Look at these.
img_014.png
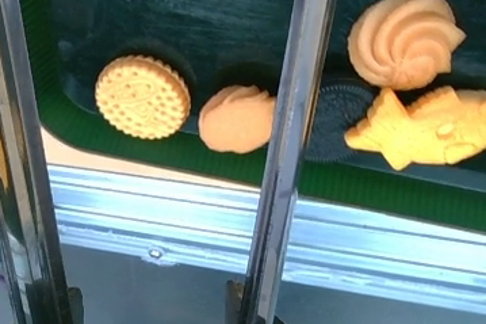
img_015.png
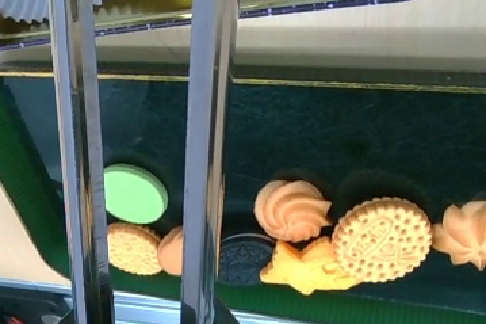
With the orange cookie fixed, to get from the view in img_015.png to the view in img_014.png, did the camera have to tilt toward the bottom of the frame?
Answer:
yes
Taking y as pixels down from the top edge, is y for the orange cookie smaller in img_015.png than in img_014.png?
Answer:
no
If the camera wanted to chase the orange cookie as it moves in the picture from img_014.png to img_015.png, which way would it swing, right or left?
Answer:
right
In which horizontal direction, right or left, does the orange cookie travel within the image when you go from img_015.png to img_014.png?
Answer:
left
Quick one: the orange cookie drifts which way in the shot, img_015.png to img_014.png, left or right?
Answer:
left
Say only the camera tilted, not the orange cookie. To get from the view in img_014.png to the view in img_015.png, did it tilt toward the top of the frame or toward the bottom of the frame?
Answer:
toward the top of the frame
